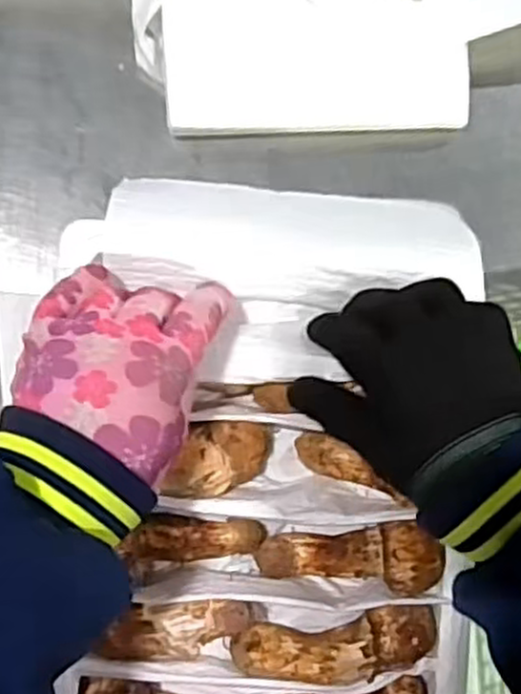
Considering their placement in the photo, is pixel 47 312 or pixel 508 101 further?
pixel 508 101

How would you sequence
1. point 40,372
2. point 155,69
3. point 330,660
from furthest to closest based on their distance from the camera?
point 155,69 > point 330,660 > point 40,372

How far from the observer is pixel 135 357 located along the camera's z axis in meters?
0.33

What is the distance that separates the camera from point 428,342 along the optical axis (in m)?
0.36

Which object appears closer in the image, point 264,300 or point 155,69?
point 264,300

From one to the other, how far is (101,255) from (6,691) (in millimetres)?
220

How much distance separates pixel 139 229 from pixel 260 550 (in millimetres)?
182

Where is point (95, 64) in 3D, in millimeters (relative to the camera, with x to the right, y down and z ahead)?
(-109, -184, 536)

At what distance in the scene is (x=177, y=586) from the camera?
392 mm

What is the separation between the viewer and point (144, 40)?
1.738 feet

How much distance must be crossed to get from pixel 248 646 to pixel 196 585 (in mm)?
42

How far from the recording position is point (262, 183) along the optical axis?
0.54m

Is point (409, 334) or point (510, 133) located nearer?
point (409, 334)

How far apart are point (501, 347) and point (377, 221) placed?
0.12m

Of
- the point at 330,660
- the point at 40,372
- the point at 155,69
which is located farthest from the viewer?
the point at 155,69

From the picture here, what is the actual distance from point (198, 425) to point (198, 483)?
3.0 centimetres

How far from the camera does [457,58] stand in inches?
21.42

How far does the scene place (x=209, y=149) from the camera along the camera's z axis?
0.54 meters

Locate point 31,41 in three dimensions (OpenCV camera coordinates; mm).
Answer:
(-150, -198, 537)

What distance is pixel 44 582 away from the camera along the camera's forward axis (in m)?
0.29

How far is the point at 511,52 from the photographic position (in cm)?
57.2

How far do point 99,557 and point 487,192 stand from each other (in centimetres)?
39.1

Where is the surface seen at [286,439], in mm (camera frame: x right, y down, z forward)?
(14, 52, 415)
